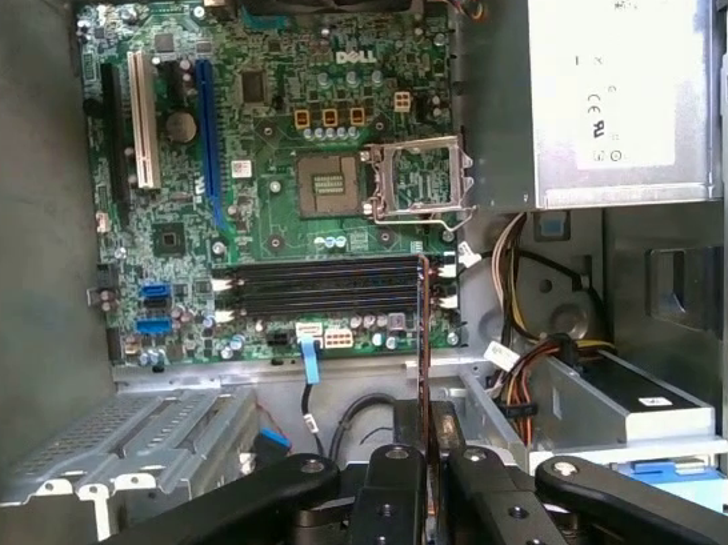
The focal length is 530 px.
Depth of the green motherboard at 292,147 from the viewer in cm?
35.9
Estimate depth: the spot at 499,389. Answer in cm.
34.8
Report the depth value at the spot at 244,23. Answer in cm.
35.1
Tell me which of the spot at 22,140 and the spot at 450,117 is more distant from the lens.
spot at 450,117
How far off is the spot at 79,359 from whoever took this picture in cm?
33.7
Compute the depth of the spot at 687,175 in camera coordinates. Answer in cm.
21.9
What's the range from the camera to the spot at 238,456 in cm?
32.0
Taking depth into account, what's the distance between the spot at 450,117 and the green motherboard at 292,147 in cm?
10.9
